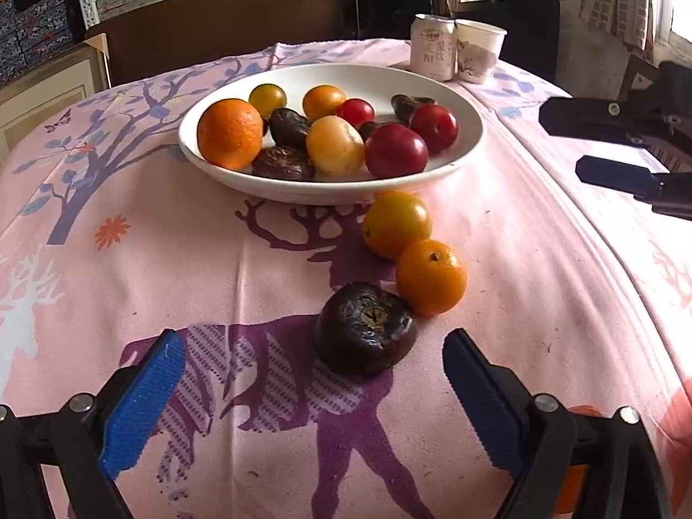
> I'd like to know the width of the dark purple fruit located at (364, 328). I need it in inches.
Roughly 1.6 inches
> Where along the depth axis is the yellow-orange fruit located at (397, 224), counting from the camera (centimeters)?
Roughly 16.7 centimeters
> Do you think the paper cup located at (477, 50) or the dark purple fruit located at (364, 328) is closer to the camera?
The dark purple fruit
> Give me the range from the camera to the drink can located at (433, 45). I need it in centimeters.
Roughly 36.3 centimeters
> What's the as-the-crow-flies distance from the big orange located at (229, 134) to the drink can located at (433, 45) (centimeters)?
Roughly 32.9 centimeters
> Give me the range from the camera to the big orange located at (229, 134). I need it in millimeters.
Roughly 187 millimeters
